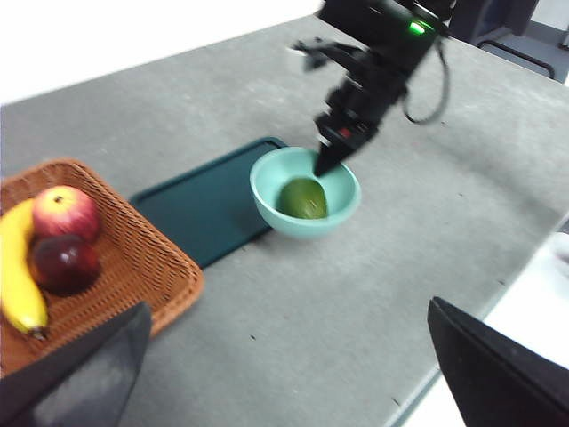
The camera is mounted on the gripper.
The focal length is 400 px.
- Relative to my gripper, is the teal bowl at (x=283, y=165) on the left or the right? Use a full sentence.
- In the photo, the teal bowl at (x=283, y=165) is found to the left of the gripper.
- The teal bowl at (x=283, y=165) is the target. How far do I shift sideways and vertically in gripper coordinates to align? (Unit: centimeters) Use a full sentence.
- To center the teal bowl at (x=283, y=165) on the tool axis, the gripper moves 1.1 centimeters left and 5.2 centimeters down.
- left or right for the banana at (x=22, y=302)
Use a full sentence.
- With respect to the fingers, the banana at (x=22, y=302) is located on the left.
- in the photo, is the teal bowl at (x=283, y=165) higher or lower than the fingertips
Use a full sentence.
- The teal bowl at (x=283, y=165) is higher in the photo.
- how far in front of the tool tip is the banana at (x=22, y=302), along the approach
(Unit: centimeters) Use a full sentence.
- In the pointing direction, the distance still to close between the jaws and the banana at (x=22, y=302) is 24.1 centimeters.
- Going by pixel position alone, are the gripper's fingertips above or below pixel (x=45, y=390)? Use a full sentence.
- The gripper's fingertips appear above pixel (x=45, y=390) in the photo.
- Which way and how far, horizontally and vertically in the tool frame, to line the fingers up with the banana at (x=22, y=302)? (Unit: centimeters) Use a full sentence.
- To center the banana at (x=22, y=302) on the tool axis, the gripper moves 26.8 centimeters left and 15.3 centimeters down.
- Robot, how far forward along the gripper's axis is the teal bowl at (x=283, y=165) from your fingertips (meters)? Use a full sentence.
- The teal bowl at (x=283, y=165) lies ahead of the gripper tips, along the gripper axis, by 0.403 meters.
